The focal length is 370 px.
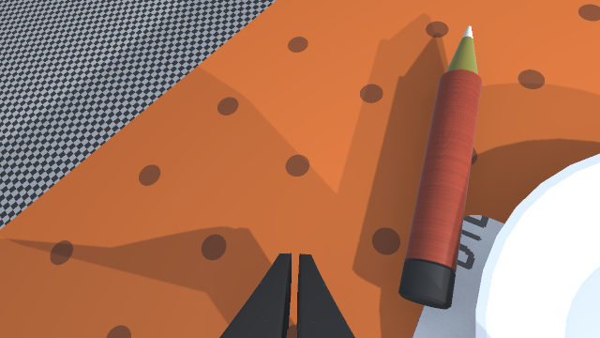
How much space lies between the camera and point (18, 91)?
1304 millimetres

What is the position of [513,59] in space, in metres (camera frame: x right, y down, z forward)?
(0.103, -0.053, 0.178)

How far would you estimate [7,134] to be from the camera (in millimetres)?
1225

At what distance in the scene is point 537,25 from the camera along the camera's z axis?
0.184m

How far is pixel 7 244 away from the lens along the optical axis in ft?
0.579

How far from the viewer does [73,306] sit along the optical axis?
0.159 m

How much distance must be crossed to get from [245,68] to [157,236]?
98 millimetres

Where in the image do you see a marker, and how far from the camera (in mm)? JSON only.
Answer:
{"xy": [443, 184], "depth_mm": 137}

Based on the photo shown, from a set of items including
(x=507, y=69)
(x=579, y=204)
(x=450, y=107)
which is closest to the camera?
(x=579, y=204)

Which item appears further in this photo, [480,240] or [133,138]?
[133,138]

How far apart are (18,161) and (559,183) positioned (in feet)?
4.704

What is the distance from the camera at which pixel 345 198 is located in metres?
0.161

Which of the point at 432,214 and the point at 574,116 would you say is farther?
the point at 574,116

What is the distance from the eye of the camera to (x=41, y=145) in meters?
1.185

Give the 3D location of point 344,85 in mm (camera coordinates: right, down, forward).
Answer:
(23, -42, 186)

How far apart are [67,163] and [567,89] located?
128.2 cm

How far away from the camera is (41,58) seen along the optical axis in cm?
135.9

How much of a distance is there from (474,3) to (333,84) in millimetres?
89
